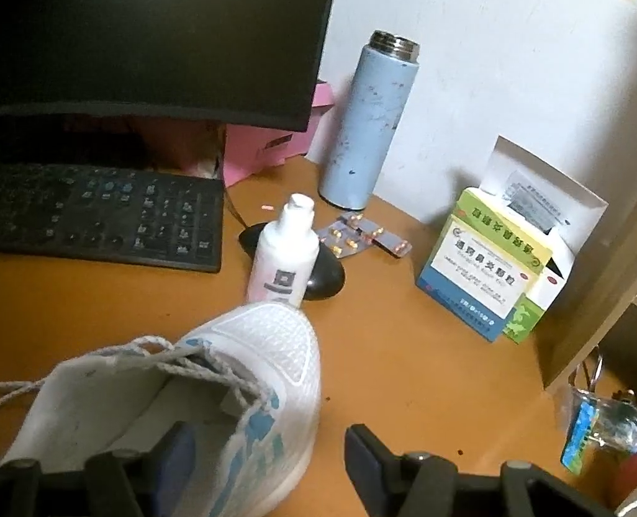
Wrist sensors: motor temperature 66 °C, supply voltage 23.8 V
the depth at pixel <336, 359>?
36.5cm
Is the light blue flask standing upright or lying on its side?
It is standing upright.
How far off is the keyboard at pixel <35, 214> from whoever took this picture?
37.0cm
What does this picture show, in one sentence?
A cluttered orange-brown desk holds a white shoe, a keyboard, a monitor, a mouse, a small white bottle, blister packs, a light blue flask and a medicine box, with gripper jaws in the foreground.
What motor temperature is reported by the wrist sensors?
66 °C
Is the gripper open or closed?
The gripper is open.
